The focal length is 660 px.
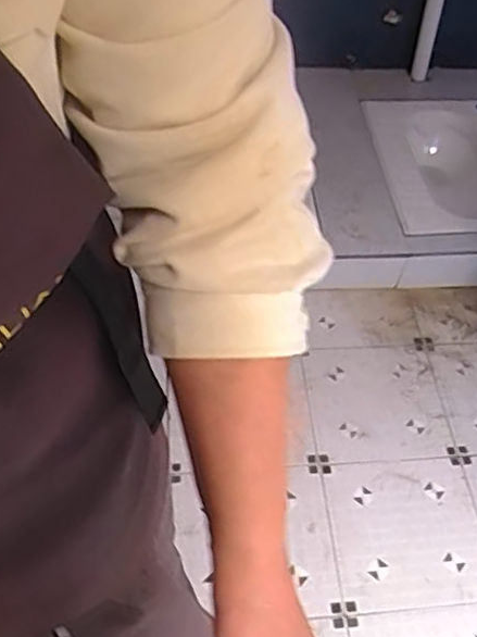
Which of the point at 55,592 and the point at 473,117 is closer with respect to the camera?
the point at 55,592

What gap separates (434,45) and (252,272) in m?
1.849

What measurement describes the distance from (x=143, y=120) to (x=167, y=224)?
47 millimetres

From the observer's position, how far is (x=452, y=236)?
155.8cm

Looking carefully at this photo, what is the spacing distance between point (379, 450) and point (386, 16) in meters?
1.222

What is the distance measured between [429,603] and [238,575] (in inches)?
37.43

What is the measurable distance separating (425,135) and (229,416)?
1804 mm

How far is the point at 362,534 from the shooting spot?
1211 millimetres

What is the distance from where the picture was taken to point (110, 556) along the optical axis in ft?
1.823

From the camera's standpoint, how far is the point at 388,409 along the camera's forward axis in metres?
1.383

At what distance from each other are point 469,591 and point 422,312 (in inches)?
26.31

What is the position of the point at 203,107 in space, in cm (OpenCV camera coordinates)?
(-1.4, -8.9, 28.7)

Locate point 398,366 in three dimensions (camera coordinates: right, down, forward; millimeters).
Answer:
(364, 110, 1470)

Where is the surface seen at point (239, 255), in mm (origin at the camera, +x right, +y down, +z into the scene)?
(1, -29, 312)

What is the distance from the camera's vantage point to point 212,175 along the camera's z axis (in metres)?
0.301

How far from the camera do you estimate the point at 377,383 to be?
1438 millimetres

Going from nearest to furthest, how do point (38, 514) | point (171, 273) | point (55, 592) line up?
point (171, 273) → point (38, 514) → point (55, 592)

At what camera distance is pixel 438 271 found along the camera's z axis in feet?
5.105

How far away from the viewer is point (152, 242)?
0.322 metres

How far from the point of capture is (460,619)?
43.15 inches

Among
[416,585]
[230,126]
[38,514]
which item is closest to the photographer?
[230,126]

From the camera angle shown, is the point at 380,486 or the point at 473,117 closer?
the point at 380,486

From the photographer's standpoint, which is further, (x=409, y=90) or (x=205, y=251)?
(x=409, y=90)
